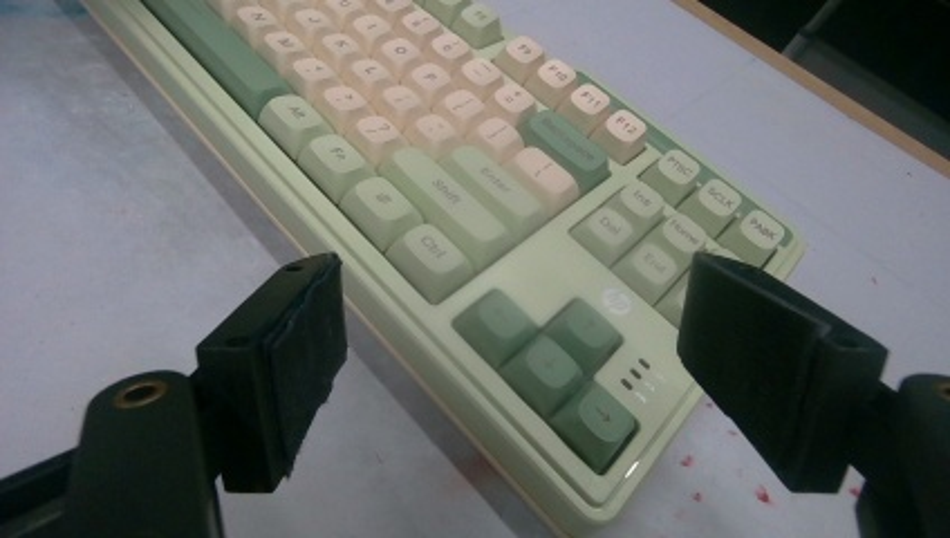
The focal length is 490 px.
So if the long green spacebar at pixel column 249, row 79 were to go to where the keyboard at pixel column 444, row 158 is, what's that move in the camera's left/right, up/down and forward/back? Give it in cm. Right: 6.9 cm, down: 2.8 cm, forward: 0.2 cm
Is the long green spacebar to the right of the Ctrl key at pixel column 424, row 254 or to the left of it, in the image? Left
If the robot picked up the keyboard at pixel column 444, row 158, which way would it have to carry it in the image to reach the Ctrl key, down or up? Down
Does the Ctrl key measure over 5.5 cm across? No
